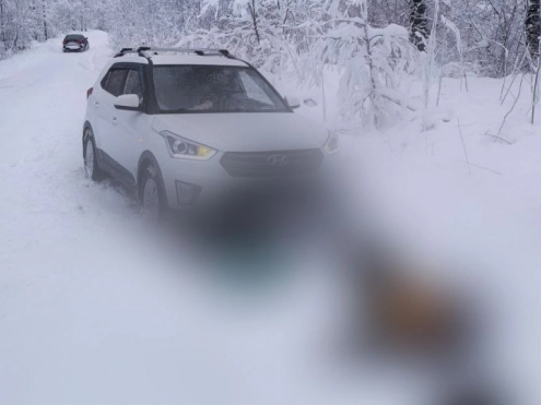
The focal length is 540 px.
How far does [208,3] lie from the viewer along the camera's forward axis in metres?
12.4

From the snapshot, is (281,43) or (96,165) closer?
(96,165)

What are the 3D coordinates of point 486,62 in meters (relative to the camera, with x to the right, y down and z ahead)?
(5.64, -3.66, 14.56)

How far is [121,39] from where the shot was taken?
122 ft

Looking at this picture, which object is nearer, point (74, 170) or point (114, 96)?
point (114, 96)

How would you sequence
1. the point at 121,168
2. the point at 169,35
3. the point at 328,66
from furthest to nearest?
1. the point at 169,35
2. the point at 328,66
3. the point at 121,168

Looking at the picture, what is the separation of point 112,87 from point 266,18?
6.83 meters

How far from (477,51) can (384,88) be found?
8333 millimetres

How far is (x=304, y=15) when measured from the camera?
12.8 meters

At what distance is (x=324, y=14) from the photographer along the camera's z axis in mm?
10294

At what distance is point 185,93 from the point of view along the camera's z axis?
19.3 feet

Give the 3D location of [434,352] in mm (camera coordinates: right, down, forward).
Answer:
(1053, 965, 3571)

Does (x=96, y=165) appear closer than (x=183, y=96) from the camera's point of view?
No

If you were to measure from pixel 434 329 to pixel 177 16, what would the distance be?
70.7 feet

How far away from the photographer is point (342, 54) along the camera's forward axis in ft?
25.6

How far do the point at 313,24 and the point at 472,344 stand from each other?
6.94 meters

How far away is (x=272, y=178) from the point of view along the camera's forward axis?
15.8ft

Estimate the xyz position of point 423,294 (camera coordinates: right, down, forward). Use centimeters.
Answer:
(120, 72, 437)

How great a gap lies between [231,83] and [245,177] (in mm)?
1984

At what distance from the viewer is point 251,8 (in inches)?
457

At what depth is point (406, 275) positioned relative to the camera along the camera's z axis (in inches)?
185

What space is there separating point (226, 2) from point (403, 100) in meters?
7.09

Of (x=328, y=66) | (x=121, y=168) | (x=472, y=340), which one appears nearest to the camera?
(x=472, y=340)
